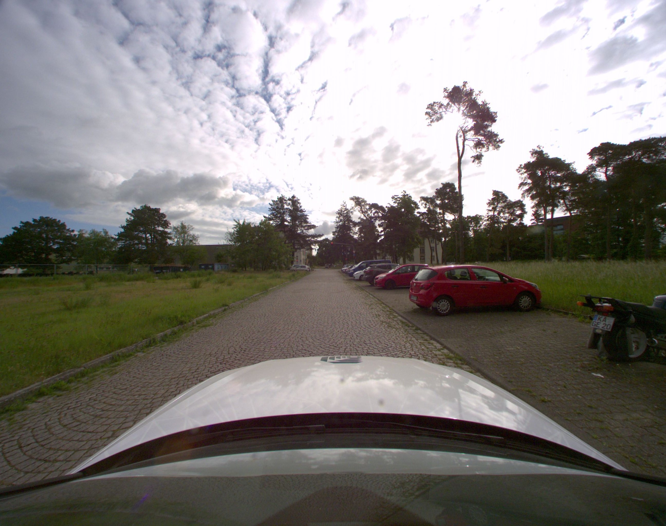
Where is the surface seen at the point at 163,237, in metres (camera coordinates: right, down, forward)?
(-48.76, -6.55, 69.60)

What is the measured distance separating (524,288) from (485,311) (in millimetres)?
1291

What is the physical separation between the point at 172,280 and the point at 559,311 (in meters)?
29.9

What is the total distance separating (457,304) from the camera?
24.4 feet

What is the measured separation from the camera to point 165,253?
6999cm

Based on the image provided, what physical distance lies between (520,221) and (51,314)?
84.3 meters

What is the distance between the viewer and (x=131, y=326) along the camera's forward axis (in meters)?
5.74

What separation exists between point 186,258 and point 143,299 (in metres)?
70.6

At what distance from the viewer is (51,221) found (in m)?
72.5

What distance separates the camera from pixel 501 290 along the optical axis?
7435 mm

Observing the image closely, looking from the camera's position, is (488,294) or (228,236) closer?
(488,294)

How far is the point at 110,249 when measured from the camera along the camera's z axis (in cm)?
7064

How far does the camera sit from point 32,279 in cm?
2263

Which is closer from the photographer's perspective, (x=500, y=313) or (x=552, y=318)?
(x=552, y=318)

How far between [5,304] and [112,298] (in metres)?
3.41

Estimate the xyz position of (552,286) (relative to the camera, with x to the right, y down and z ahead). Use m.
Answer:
(7.22, 0.83, 8.36)

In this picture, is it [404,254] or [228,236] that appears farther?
[404,254]

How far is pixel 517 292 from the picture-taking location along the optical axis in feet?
24.4

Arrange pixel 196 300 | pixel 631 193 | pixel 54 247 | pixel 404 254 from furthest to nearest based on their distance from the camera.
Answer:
pixel 54 247
pixel 404 254
pixel 631 193
pixel 196 300

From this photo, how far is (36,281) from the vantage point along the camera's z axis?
2252cm

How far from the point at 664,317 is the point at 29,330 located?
12090mm

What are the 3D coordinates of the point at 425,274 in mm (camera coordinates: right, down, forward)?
(3041, 441, 8673)

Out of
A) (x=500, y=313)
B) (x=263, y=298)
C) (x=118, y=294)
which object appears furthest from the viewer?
(x=118, y=294)
